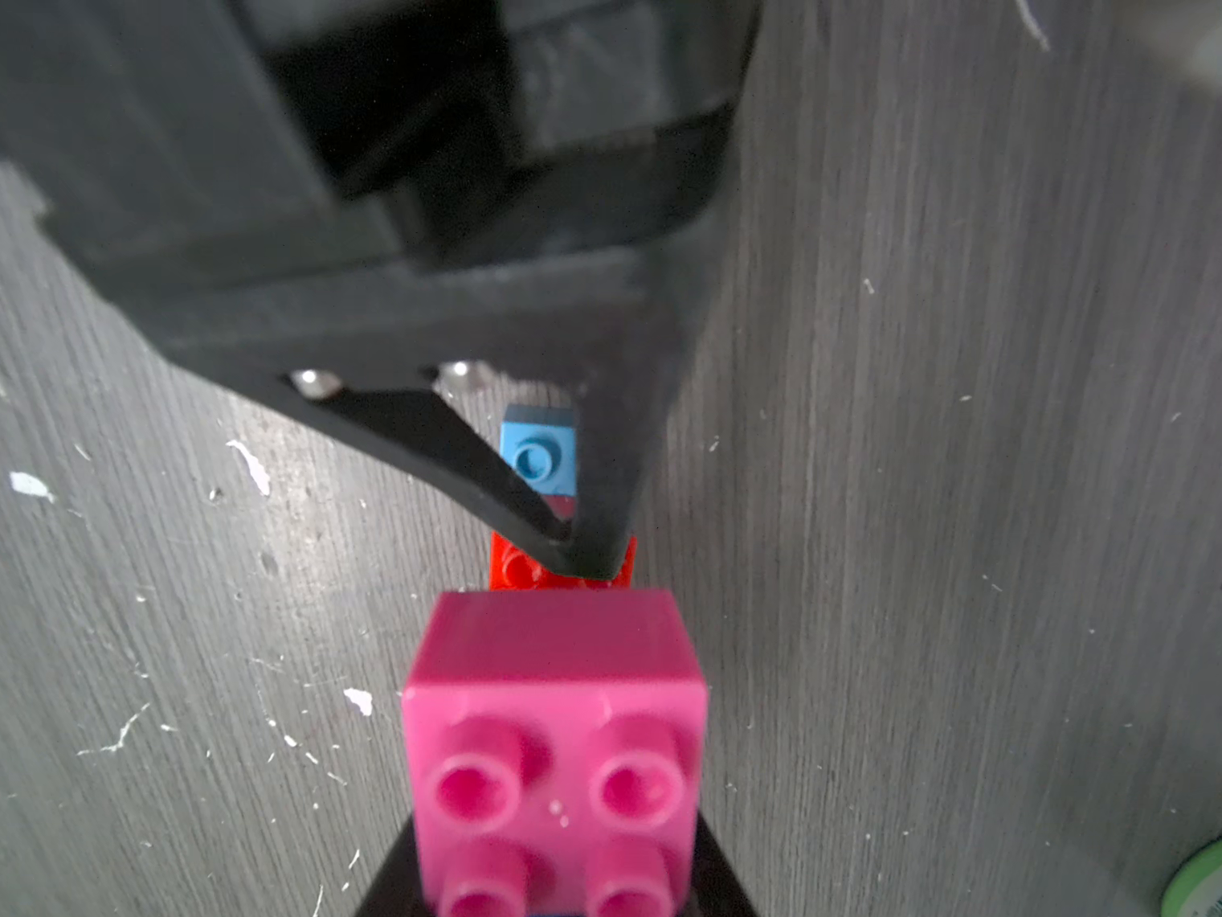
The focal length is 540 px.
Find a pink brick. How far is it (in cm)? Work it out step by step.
Position in the image: (558, 685)
Endpoints: (409, 772), (699, 765)
Size in the image = √((699 - 409)² + (772 - 765)²) = 290 px
Actual size ≈ 3.1 cm
Distance = focal length · actual size / size in the image = 540 · 3.1 / 290 = 5.8 cm
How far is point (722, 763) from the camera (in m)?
0.181
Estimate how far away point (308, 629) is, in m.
0.162
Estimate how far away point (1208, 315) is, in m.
0.144
